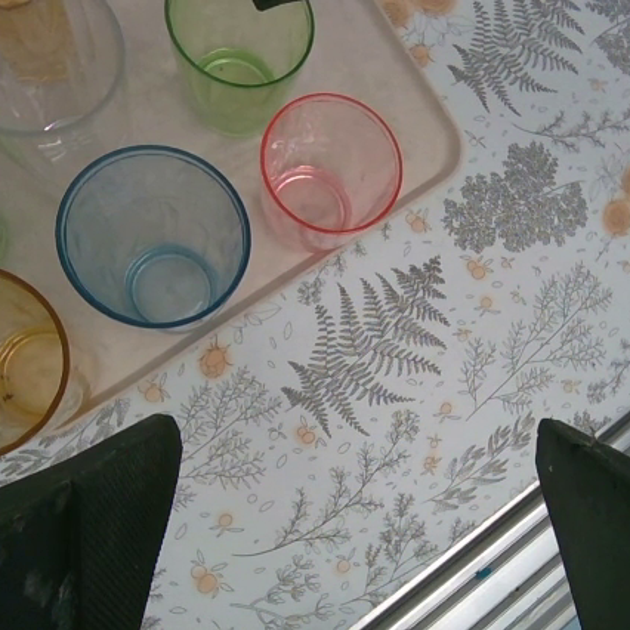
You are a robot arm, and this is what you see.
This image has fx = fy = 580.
[request] How much space is there between your fingertips and the tray at pixel x=361, y=59, in cm? Just the number.
[reply] 37.8
[request] How much space is there between your fingertips and the translucent pink plastic tumbler at pixel x=332, y=158, in cm? Just the number.
[reply] 28.9
